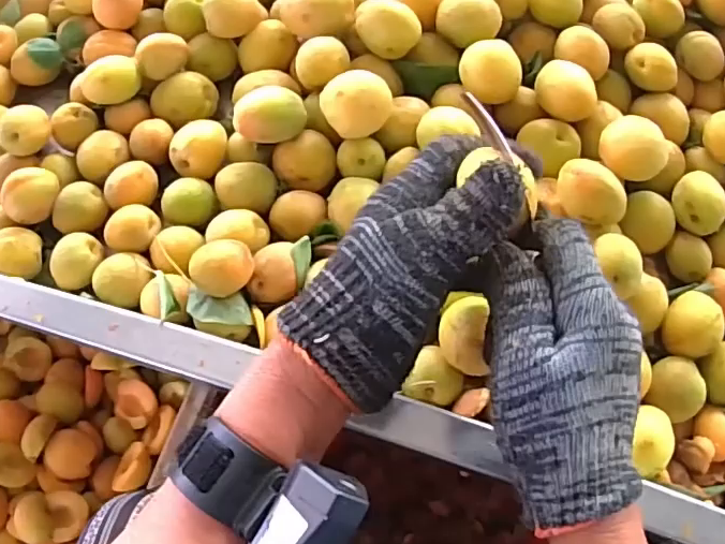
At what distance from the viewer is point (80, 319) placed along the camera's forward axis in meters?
0.38

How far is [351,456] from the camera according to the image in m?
0.67

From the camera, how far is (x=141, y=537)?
10.75 inches

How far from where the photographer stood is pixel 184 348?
37.1 centimetres

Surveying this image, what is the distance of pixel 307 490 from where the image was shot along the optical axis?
9.83 inches

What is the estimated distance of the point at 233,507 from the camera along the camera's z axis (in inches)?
10.67

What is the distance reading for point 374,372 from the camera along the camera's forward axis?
11.01 inches

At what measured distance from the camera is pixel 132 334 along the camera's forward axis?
14.73 inches

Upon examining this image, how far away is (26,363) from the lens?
601 mm
